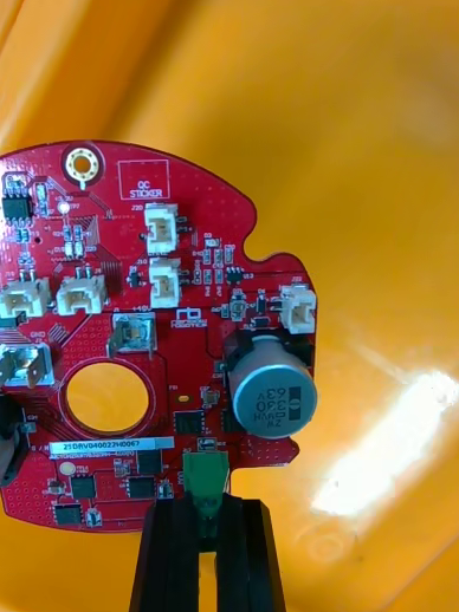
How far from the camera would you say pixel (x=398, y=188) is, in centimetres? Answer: 19.7 centimetres.
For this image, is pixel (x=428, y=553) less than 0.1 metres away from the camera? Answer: Nope.
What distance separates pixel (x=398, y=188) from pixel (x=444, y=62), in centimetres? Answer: 5.0 centimetres.
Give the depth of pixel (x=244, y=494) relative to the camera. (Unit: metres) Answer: 0.248 metres.
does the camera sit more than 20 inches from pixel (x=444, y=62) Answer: Nope.
